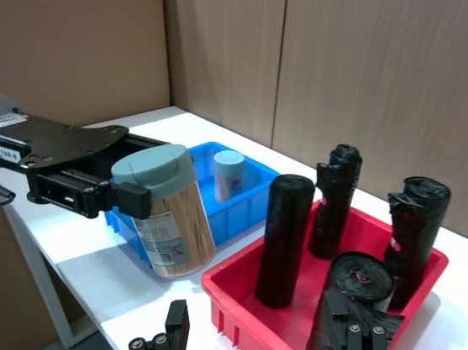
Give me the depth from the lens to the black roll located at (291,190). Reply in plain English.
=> The camera sees the black roll located at (291,190) at a depth of 311 mm.
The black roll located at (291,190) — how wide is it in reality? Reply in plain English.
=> To grasp the black roll located at (291,190), the gripper must open about 39 mm.
